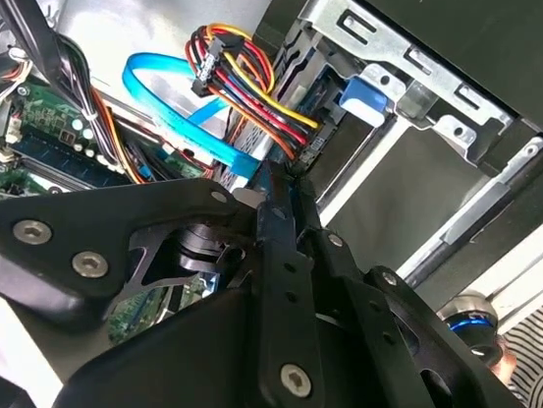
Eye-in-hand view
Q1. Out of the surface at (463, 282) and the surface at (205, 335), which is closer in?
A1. the surface at (205, 335)

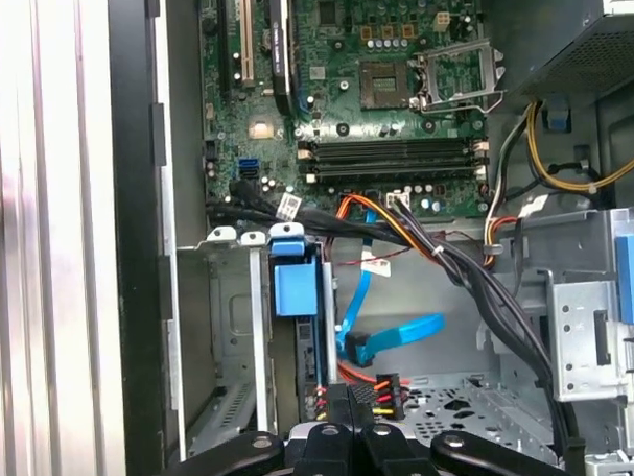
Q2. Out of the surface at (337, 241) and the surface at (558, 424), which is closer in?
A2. the surface at (558, 424)

